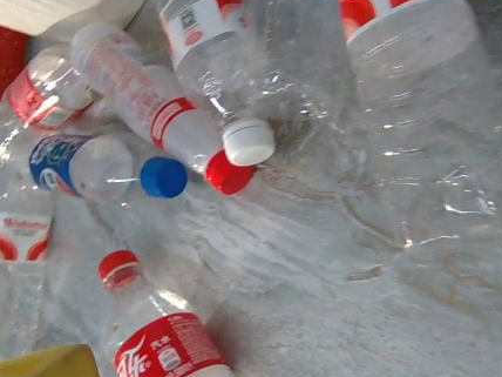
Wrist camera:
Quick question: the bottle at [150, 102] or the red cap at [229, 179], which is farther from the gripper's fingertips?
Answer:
bottle
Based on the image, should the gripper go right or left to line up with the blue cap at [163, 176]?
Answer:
left
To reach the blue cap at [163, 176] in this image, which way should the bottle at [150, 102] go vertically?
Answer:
down
